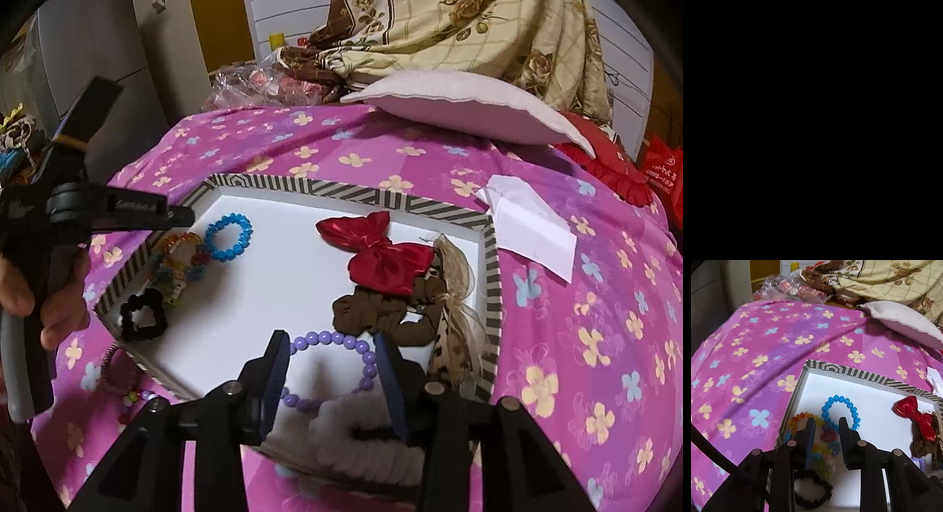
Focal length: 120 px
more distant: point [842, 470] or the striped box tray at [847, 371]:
striped box tray at [847, 371]
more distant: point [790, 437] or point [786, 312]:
point [786, 312]
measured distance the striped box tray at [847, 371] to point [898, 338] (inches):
13
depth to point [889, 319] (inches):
10
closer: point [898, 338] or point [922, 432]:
point [922, 432]
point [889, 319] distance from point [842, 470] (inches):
14
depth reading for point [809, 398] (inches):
8
